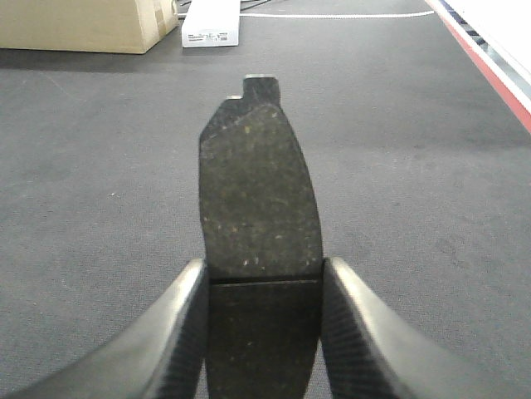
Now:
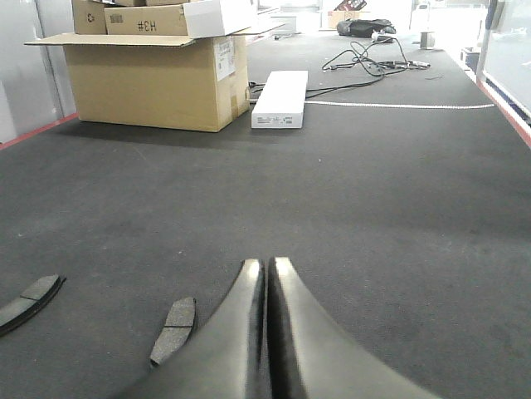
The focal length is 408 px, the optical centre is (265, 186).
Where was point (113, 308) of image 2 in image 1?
[41, 264]
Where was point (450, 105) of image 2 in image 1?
[390, 13]
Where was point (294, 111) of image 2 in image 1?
[228, 26]
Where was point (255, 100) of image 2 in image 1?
[183, 15]
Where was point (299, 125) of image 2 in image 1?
[236, 42]
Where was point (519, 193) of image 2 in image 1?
[460, 103]
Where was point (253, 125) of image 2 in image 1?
[184, 44]
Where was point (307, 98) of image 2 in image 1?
[242, 10]
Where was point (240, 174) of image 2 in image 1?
[173, 102]
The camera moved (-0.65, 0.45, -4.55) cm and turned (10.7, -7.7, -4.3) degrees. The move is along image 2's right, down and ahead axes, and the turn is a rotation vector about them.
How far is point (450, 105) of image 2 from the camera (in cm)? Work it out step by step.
Match in image 1: (390, 13)
Lens distortion: small
With the camera's turn undone = (390, 13) rotated by (-10.7, 7.7, 4.3) degrees = (454, 102)
Shift in x = 454 - 450 = 4 px, too small to triangulate
Depth by eye ≈ 127.6 cm
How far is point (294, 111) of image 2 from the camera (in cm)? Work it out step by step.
Match in image 1: (228, 26)
Lens distortion: small
With the camera's turn undone = (228, 26) rotated by (-10.7, 7.7, 4.3) degrees = (292, 109)
Shift in x = 292 - 294 = -2 px, too small to triangulate
Depth by eye ≈ 110.5 cm
